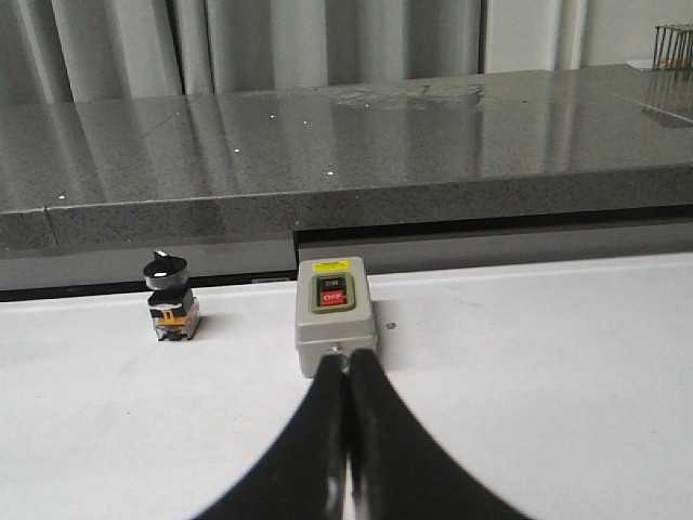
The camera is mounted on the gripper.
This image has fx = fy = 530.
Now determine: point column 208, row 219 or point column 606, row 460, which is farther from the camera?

point column 208, row 219

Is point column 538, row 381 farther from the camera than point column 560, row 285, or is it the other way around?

point column 560, row 285

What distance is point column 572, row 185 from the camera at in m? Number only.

0.496

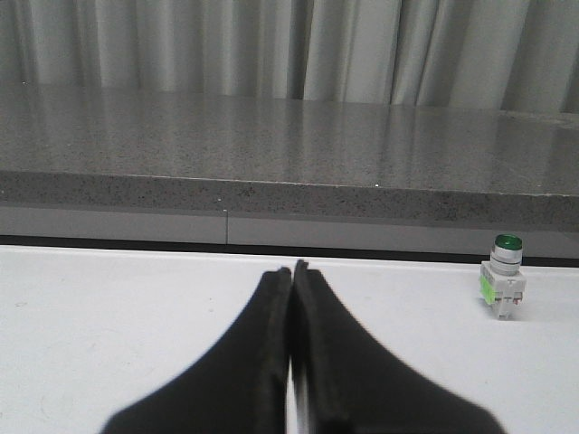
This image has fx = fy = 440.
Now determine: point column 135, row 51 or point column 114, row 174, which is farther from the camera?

point column 135, row 51

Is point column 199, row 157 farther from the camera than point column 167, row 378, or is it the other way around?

point column 199, row 157

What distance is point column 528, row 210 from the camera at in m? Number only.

0.518

